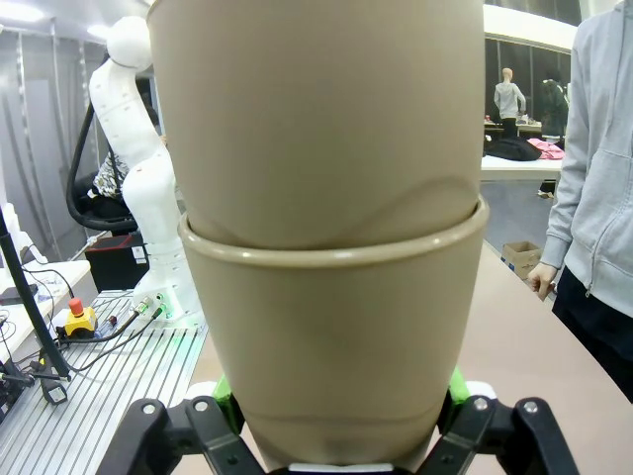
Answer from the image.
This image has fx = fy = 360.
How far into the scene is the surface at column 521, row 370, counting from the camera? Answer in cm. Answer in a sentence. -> Seen from the camera, the surface at column 521, row 370 lies at a depth of 42.6 centimeters.
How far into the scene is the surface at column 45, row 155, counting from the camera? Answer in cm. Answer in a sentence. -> Seen from the camera, the surface at column 45, row 155 lies at a depth of 288.7 centimeters.
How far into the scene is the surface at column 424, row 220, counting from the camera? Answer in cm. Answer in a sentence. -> Seen from the camera, the surface at column 424, row 220 lies at a depth of 6.2 centimeters.
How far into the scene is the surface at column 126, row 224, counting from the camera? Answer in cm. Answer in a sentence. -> Seen from the camera, the surface at column 126, row 224 lies at a depth of 259.4 centimeters.
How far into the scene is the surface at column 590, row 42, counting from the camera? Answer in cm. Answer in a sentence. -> Seen from the camera, the surface at column 590, row 42 lies at a depth of 45.3 centimeters.
